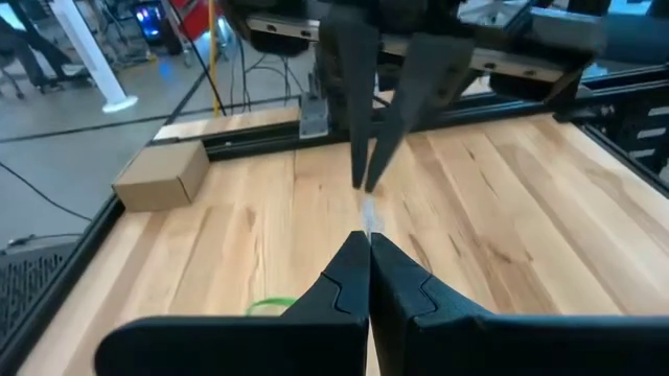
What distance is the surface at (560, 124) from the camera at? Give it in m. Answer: Looks like 0.541 m.
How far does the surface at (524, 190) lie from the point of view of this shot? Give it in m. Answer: I'd estimate 0.436 m.
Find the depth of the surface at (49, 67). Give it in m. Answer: It's roughly 3.339 m from the lens.
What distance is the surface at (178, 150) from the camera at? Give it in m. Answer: I'd estimate 0.548 m.
